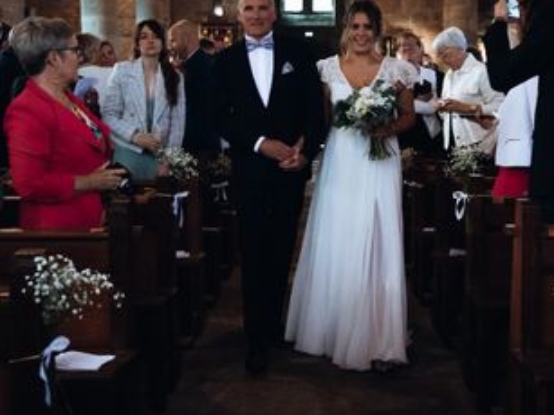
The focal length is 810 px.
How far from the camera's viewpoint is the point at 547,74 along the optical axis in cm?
270

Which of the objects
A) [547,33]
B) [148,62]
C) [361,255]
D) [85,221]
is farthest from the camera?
[148,62]

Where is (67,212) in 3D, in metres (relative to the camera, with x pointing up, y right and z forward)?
(-0.01, -0.79, 3.15)

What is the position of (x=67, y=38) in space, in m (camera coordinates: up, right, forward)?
(0.65, -0.80, 3.12)

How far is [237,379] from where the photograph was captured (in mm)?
3783

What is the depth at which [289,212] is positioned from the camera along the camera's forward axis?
397 centimetres

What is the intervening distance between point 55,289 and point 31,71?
1.46m

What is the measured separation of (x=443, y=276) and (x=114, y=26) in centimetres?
920

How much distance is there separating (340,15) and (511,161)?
17.7 m

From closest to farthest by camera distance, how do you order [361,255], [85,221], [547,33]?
[547,33] < [85,221] < [361,255]

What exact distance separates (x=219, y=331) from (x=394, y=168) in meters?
1.45

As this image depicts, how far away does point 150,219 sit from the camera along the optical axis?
10.8ft

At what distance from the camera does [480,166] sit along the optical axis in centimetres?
471

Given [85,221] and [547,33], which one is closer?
[547,33]

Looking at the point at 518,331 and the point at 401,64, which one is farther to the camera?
the point at 401,64

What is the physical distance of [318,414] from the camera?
3.33 m

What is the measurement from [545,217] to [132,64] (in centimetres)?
317

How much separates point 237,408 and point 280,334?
1.00 metres

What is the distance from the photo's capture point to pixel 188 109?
4904mm

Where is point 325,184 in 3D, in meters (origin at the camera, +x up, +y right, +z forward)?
(0.11, 0.24, 3.96)

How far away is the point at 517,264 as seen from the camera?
2.63 metres

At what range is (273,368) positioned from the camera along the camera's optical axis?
3908mm

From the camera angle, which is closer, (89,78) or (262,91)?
(262,91)
